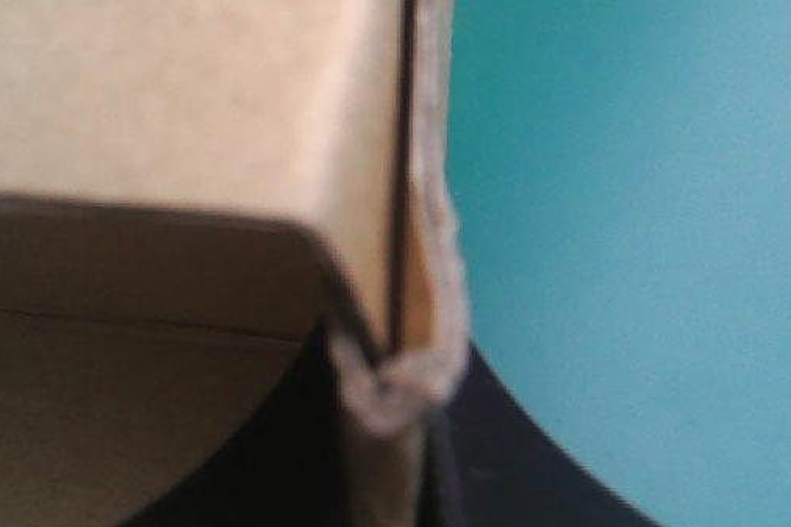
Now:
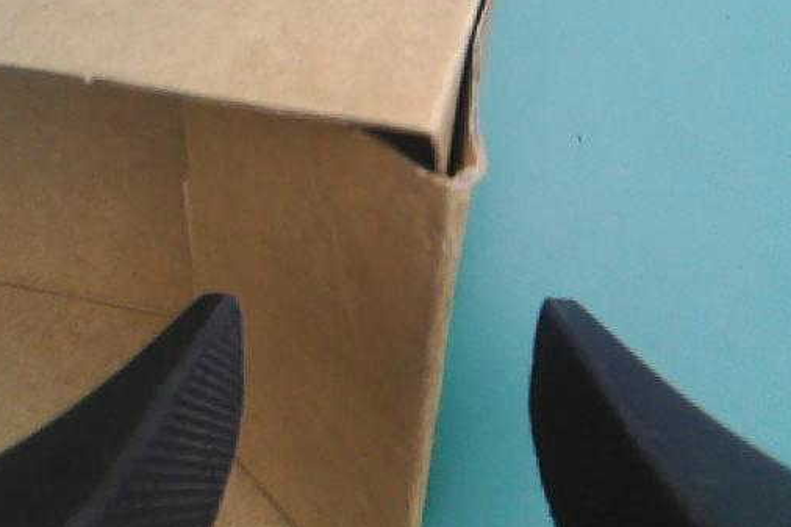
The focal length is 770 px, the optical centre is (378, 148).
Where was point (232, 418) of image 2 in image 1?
on the gripper
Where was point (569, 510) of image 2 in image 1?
on the gripper
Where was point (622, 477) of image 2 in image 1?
on the gripper
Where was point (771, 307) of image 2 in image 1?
out of view
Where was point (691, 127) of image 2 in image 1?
out of view
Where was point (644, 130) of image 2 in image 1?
out of view
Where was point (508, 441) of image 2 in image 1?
out of view
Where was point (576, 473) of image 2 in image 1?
on the gripper
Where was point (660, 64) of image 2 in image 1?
out of view
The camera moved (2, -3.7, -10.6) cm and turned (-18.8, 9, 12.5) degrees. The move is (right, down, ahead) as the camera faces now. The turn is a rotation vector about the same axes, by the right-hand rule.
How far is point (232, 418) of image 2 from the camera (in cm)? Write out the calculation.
In image 1: it moves with the camera, so can't triangulate
Estimated depth ~ 11.4 cm
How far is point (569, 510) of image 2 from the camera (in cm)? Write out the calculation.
In image 1: it moves with the camera, so can't triangulate
Estimated depth ~ 10.2 cm
